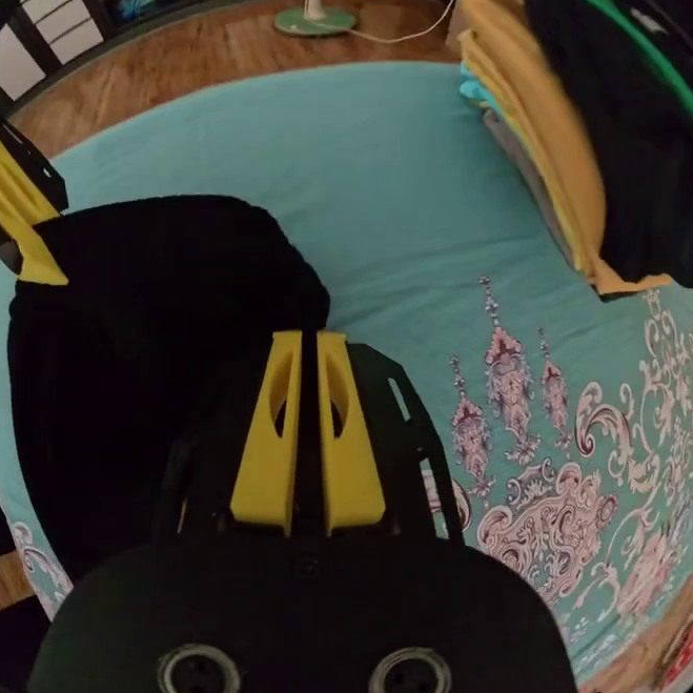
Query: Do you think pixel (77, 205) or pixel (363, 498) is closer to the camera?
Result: That's pixel (363, 498).
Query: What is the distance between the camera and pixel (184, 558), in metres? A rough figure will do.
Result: I'd estimate 0.04 m.
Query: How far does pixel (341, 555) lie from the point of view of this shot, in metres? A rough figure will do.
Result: It's about 0.05 m away.
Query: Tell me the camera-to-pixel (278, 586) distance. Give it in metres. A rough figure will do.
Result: I'd estimate 0.04 m.
